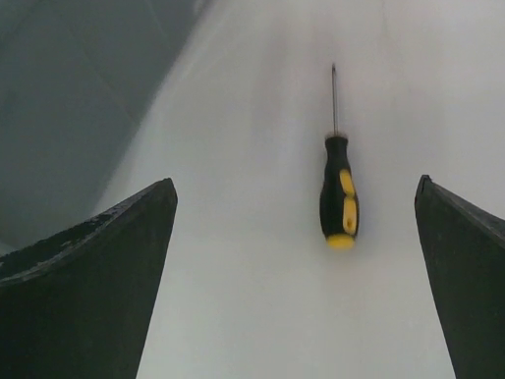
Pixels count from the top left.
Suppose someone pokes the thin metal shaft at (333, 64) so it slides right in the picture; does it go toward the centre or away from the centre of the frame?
Away from the centre.
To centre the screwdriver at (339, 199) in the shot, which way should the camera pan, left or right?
Right.
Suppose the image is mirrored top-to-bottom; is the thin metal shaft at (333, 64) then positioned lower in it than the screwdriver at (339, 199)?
Yes.
